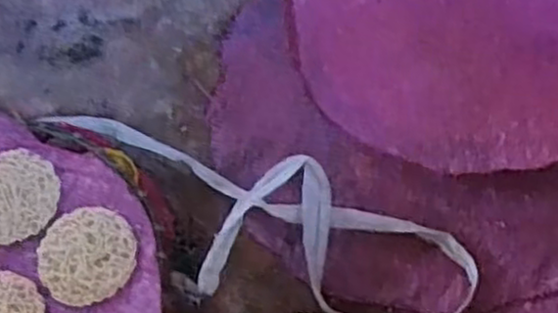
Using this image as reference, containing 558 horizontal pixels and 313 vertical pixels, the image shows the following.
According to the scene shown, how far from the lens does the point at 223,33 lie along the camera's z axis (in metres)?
0.710

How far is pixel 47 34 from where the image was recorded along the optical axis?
72.2 cm

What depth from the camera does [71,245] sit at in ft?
1.900

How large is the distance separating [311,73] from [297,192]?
121 mm

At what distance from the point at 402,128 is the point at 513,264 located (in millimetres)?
144

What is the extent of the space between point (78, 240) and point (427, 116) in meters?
0.309

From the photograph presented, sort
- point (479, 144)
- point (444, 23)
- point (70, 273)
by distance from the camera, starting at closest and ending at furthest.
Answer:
point (70, 273) → point (479, 144) → point (444, 23)

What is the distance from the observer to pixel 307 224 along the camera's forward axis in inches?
23.87

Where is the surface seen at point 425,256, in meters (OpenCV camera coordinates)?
(0.117, 0.081, 0.602)

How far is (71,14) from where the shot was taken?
28.79 inches

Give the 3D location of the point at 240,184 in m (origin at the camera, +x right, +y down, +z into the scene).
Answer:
(-0.034, 0.024, 0.646)

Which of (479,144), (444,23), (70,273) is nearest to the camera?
(70,273)

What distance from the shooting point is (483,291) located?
59.7cm

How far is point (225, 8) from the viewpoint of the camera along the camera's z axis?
72.6 cm

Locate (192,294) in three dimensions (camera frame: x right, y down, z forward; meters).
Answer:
(-0.069, 0.111, 0.593)

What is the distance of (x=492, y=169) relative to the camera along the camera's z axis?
61.6 cm

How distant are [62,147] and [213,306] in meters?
0.186

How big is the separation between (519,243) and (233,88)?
0.281 meters

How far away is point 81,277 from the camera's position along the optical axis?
56.5cm

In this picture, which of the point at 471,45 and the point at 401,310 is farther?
the point at 471,45

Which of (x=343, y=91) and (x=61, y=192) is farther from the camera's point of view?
(x=343, y=91)

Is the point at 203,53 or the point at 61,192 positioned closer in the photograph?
the point at 61,192

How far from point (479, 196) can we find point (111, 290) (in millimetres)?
306
